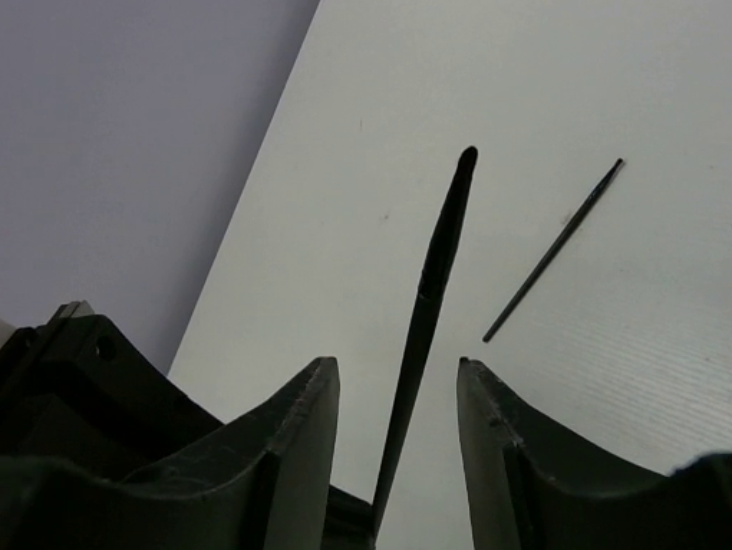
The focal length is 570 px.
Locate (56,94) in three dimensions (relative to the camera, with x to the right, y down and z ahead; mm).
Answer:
(-339, -198, 638)

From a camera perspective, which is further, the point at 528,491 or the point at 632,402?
the point at 632,402

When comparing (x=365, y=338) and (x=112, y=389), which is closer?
(x=112, y=389)

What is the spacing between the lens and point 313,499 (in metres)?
0.11

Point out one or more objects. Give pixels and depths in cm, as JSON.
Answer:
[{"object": "desk", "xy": [688, 121], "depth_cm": 36.8}]

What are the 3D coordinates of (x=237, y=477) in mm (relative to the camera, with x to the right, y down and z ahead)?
(-16, 25, 71)

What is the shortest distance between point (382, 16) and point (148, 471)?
67.4 centimetres

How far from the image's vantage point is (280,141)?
735mm

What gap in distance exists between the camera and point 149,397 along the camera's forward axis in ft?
0.58

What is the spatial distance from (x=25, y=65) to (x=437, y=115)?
1.437 ft

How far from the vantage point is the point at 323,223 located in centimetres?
61.4

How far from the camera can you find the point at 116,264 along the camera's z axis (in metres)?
0.72

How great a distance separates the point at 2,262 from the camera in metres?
0.64

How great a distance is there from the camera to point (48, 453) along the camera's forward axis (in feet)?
0.48

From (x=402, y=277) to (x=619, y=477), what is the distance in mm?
438

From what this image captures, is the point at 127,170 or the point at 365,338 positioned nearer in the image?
the point at 365,338

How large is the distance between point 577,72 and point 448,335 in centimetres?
23.3

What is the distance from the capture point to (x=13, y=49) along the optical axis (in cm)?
60.6
